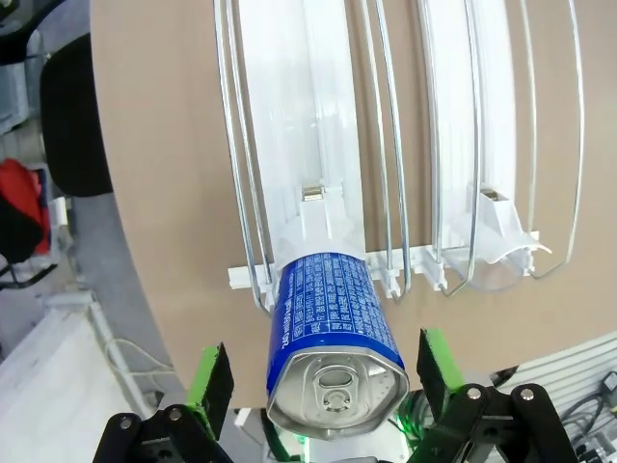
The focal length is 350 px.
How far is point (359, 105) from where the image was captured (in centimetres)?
21.0

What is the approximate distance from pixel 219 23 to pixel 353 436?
0.789 ft

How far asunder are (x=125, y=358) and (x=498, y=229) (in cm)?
169.7

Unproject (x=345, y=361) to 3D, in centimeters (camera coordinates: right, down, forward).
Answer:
(1.0, 3.8, 11.3)

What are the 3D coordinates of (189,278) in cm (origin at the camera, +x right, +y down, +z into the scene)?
(-9.7, 2.2, 25.7)

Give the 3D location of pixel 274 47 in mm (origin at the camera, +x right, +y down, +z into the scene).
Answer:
(-25, -124, 190)

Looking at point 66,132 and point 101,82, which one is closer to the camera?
point 101,82

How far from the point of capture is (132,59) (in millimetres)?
191

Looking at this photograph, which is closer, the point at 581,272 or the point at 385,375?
the point at 385,375

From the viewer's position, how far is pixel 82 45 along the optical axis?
22.34 inches

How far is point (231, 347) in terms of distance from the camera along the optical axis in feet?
0.932

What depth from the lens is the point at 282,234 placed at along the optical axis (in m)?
0.225

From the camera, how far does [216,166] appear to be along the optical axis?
0.736ft

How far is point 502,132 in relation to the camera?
21.2 cm

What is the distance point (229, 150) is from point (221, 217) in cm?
4.8

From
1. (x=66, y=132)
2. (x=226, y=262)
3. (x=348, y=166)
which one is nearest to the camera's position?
(x=348, y=166)

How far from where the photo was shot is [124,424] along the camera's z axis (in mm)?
87

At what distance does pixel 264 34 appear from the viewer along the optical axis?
0.611 ft

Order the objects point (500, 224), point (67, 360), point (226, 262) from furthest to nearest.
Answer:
1. point (67, 360)
2. point (226, 262)
3. point (500, 224)

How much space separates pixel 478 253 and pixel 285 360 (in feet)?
0.474

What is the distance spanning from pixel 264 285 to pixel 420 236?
0.394 ft

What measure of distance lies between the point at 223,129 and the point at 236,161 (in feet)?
0.076
